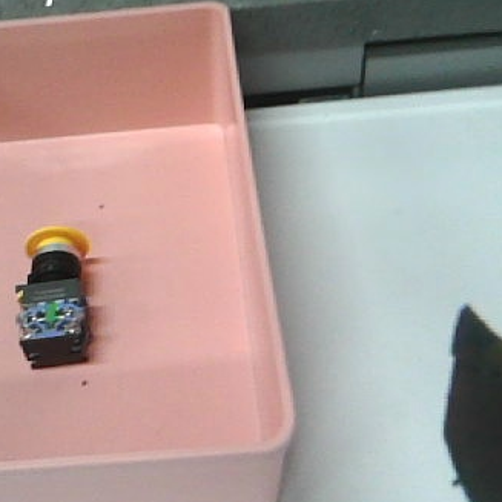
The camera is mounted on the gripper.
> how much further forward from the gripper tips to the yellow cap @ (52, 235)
Approx. 31.8 cm
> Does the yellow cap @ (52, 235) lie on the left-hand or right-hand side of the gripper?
Left
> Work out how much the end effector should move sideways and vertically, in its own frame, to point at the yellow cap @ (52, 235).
Left 8.5 cm, then down 11.6 cm
